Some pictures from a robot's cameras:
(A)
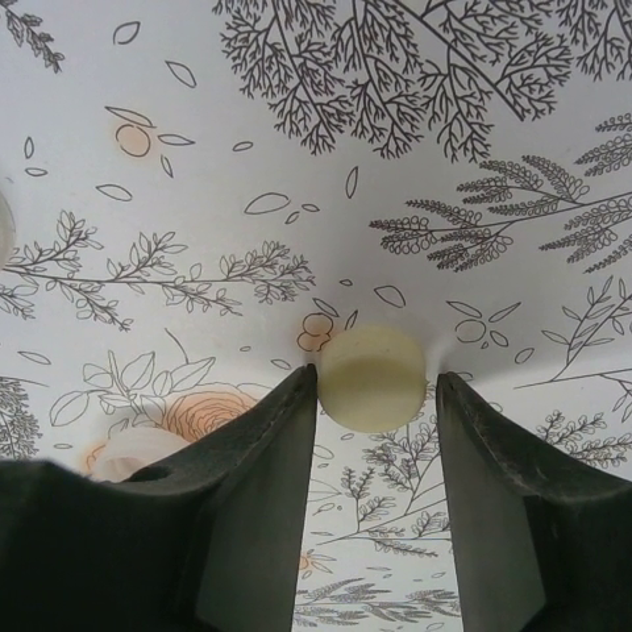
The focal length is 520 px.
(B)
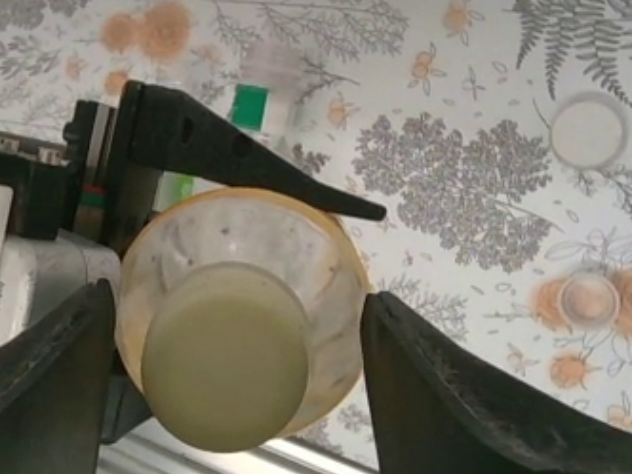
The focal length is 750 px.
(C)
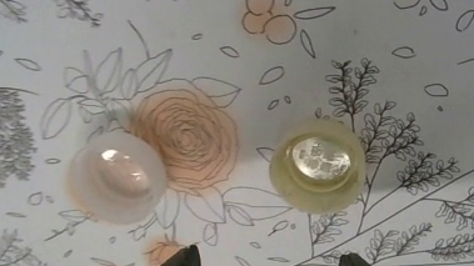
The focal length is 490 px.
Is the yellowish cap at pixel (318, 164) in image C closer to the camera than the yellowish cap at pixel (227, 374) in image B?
No
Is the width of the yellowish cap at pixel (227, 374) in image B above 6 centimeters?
No
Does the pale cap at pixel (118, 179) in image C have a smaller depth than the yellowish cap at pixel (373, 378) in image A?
No
